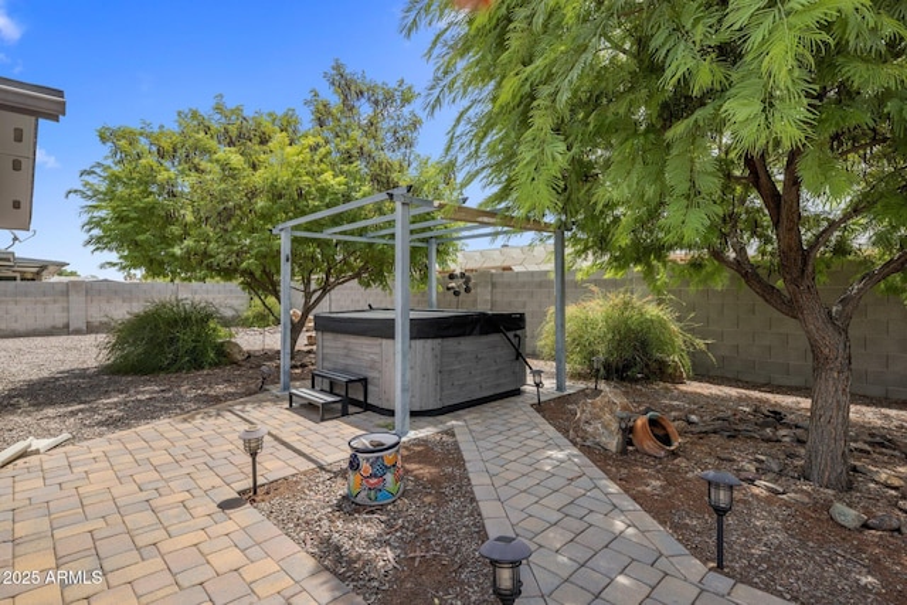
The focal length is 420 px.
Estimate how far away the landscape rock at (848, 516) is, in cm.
260.9
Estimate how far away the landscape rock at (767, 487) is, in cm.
307.2
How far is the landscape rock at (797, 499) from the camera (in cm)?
293.4
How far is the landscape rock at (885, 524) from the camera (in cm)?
257.0
